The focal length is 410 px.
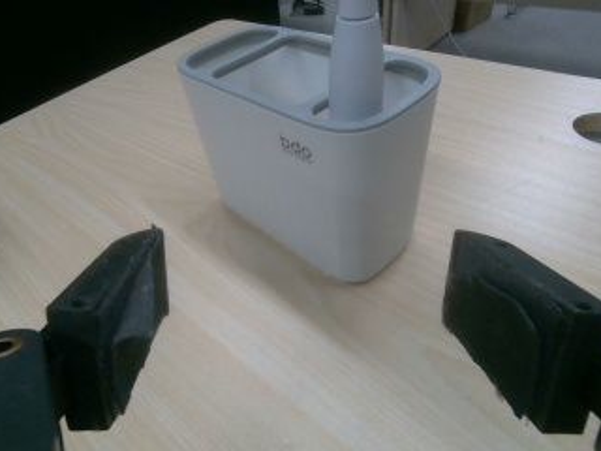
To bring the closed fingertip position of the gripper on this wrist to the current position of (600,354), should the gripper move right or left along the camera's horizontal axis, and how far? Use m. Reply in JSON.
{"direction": "right", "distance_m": 0.049}

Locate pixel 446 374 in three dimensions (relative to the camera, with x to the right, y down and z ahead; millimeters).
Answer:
(73, 75, 211)

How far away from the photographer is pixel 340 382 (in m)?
0.212

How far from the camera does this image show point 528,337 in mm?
75

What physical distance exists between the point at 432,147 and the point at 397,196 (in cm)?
15.1

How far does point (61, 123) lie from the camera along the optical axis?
0.444 metres

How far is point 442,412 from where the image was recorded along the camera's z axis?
19.9 centimetres

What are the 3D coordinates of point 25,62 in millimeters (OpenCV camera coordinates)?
(-436, -258, 609)

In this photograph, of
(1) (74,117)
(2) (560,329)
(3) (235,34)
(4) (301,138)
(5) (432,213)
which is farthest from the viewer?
(1) (74,117)

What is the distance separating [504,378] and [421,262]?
18.6 cm

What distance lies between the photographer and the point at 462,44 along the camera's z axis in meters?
2.012

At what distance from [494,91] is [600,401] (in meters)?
0.397

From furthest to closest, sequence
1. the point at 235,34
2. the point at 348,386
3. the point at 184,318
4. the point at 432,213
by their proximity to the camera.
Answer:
the point at 432,213 > the point at 235,34 > the point at 184,318 > the point at 348,386

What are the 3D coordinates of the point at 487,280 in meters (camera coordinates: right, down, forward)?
(0.038, 0.011, 0.086)

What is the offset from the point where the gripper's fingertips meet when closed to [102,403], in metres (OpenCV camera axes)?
(-0.033, 0.023, -0.048)

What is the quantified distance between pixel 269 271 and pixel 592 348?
0.686 ft

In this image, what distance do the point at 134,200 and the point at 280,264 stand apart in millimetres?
148

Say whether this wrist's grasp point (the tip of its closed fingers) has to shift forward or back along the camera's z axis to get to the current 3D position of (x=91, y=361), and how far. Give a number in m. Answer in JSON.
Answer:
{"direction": "back", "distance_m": 0.050}

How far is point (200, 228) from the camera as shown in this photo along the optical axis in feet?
0.988

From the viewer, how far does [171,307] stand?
0.828ft

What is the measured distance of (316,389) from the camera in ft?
0.689

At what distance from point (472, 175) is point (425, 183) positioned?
0.117 ft

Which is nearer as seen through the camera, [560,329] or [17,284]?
[560,329]

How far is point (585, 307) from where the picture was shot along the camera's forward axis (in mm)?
69

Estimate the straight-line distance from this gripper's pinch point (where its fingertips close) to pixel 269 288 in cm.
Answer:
15.0

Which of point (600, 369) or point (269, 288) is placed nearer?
point (600, 369)
